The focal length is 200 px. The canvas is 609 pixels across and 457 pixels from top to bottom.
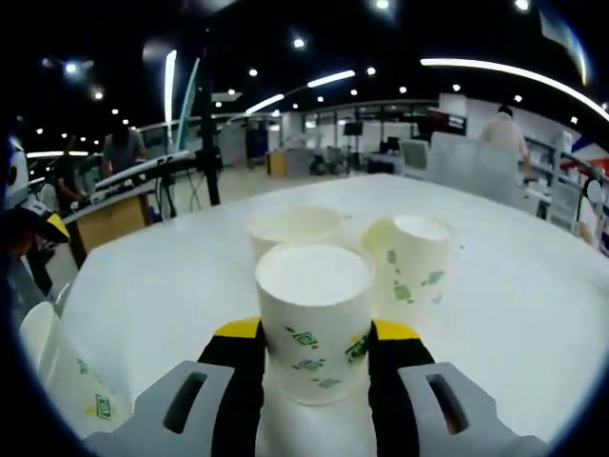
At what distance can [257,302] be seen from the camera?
0.599 feet

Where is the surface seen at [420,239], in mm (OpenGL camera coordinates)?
(69, -5, -120)

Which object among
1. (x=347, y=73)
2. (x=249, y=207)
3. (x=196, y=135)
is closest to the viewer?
(x=249, y=207)

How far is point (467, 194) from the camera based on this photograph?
2.139 feet

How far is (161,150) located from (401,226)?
673.1 centimetres

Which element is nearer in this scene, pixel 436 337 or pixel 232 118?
pixel 436 337

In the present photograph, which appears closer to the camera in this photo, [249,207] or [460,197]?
[249,207]

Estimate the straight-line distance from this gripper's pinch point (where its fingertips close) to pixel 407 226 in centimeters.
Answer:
8.2

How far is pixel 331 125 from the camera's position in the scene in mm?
4857

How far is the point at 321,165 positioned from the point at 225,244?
202.68 inches

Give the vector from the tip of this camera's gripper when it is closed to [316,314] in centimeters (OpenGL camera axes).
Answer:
(-1.0, 2.5, 5.7)

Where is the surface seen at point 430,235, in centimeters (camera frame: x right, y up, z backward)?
(8.0, -0.3, -12.2)

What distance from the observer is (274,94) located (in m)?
4.660

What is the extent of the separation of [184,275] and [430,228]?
0.271m

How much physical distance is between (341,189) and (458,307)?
504 millimetres

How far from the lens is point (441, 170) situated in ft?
2.587

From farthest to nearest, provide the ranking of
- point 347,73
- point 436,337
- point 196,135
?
point 196,135, point 347,73, point 436,337

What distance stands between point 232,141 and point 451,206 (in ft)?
19.500

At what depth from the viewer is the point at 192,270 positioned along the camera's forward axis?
22.5 centimetres

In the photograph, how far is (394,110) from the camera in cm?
432.5

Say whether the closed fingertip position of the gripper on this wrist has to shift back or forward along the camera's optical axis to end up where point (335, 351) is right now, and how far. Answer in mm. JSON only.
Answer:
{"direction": "back", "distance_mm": 51}

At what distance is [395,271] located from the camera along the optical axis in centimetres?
13.4

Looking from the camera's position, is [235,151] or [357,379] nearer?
[357,379]

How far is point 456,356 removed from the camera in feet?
0.355

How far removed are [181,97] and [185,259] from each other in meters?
5.644

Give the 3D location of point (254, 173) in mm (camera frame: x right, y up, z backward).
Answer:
(-1670, 1628, -5337)

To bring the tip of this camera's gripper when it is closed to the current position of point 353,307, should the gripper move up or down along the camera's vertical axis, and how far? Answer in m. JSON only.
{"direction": "up", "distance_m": 0.025}
